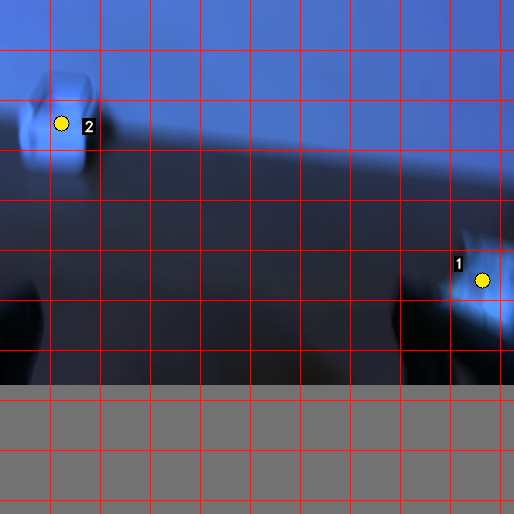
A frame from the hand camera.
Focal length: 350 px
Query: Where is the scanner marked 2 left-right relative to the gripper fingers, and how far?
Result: 19.5 cm to the left, approximately.
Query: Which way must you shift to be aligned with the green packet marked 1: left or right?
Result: Should be right.
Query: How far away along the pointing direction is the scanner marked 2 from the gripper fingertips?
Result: The scanner marked 2: 36.8 cm.
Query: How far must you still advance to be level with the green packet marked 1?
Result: About 19.9 cm along the axis.
